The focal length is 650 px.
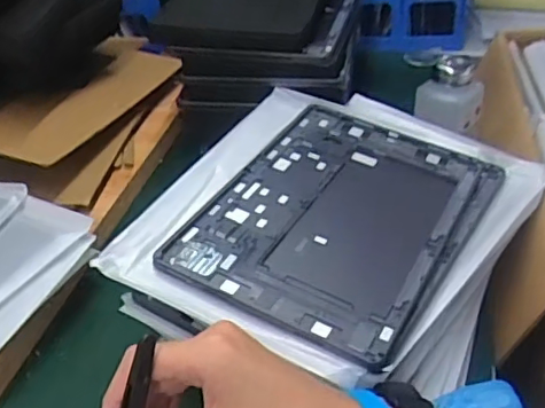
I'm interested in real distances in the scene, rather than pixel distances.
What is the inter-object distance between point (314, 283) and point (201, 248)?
0.084 m

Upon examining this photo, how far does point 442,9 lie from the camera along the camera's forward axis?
86.2 centimetres

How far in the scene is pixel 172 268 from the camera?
1.432 feet

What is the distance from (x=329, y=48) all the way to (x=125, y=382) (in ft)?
1.293

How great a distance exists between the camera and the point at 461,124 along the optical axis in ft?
2.160

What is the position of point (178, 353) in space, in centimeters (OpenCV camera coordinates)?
(-4.9, 7.8, 33.8)

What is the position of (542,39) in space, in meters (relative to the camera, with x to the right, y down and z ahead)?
(0.324, -0.198, 0.798)

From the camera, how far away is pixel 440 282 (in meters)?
0.463

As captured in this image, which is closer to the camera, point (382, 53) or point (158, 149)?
point (158, 149)

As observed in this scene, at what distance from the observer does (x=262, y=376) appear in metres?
0.340

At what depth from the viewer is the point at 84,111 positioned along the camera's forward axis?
2.266 feet

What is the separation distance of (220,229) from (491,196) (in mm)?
230

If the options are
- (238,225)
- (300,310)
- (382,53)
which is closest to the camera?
(300,310)

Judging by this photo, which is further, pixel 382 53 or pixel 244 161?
pixel 382 53

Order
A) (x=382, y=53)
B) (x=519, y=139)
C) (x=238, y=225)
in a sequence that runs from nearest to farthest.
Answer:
(x=238, y=225) → (x=519, y=139) → (x=382, y=53)

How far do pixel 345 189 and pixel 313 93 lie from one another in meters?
0.132

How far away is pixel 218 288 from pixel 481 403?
0.175m

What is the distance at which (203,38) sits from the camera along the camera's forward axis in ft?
2.051

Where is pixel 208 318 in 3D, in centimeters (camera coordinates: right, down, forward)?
(-4.1, 7.3, 41.5)

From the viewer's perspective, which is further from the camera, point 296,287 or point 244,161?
point 244,161

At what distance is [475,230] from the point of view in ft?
1.675

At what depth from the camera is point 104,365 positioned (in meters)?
0.488

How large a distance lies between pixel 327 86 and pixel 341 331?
0.286m
